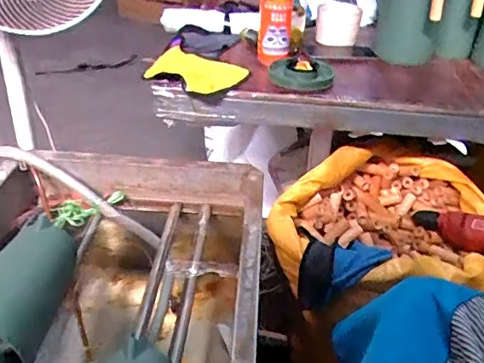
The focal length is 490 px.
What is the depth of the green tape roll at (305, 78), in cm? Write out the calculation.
Edge pixels: (267, 71), (334, 78)
Actual size: about 13.0 cm
Size in the image = sqrt((334 - 267)^2 + (78 - 71)^2) = 67 px
Depth = focal length * actual size / size in the image = 490 * 13.0 / 67 = 95.1 cm
